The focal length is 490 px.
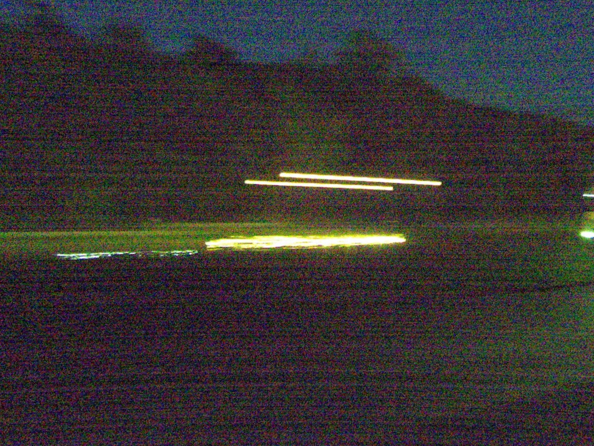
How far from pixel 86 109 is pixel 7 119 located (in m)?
6.26

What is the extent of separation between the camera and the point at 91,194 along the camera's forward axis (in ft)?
73.4

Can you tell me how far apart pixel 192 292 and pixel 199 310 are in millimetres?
118

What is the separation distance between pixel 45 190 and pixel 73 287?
73.9 feet

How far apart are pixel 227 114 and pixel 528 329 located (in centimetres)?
2685

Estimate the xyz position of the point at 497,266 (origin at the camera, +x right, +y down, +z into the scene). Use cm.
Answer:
(181, 37, 439)

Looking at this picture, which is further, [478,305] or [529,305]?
[529,305]

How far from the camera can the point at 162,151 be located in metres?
25.2

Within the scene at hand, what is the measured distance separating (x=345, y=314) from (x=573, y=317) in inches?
98.2

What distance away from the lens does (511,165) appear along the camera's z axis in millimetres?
39917

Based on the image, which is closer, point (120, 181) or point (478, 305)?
point (478, 305)

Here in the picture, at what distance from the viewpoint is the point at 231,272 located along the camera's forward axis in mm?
3331

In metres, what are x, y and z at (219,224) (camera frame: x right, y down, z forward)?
(-4.06, 0.06, 26.21)

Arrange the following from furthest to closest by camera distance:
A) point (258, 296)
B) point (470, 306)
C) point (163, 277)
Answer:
point (470, 306), point (258, 296), point (163, 277)

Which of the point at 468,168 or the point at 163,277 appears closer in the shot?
the point at 163,277

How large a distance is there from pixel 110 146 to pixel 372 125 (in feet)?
63.9

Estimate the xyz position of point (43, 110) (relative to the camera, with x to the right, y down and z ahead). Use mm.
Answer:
(-15577, -6685, 31130)

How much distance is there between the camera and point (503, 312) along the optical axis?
404cm

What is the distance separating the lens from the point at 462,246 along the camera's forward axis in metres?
4.61

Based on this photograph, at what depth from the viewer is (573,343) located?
4.43 meters

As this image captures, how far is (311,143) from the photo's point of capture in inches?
1204

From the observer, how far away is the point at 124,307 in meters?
2.86

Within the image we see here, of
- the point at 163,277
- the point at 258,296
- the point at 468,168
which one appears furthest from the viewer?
the point at 468,168
